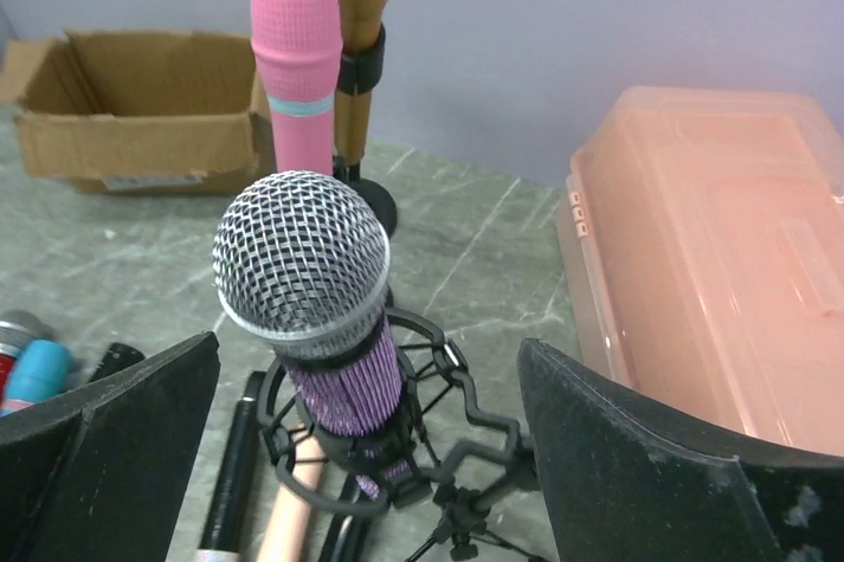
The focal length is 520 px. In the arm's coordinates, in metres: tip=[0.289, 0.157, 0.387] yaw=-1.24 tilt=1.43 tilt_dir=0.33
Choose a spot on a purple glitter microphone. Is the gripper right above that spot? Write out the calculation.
Purple glitter microphone: at (301, 247)
Going straight down, the gripper lands at: (367, 372)
Error right in the picture ≈ -0.017 m
Error up in the picture ≈ 0.015 m
Picture right, in the arm's axes = (cos(yaw), sin(yaw)) = (cos(-1.24), sin(-1.24)) = (0.325, -0.946)
Picture up, in the arm's axes = (-sin(yaw), cos(yaw)) = (0.946, 0.325)
Move = error right × picture right + error up × picture up = -0.017 × (0.325, -0.946) + 0.015 × (0.946, 0.325) = (0.009, 0.021) m
New position = tip + move = (0.289, 0.157) + (0.009, 0.021) = (0.298, 0.178) m
Distance to move = √(0.009² + 0.021²) = 0.023 m
Lined up (within 0.02 m)? 0.023 ≥ 0.02, so no
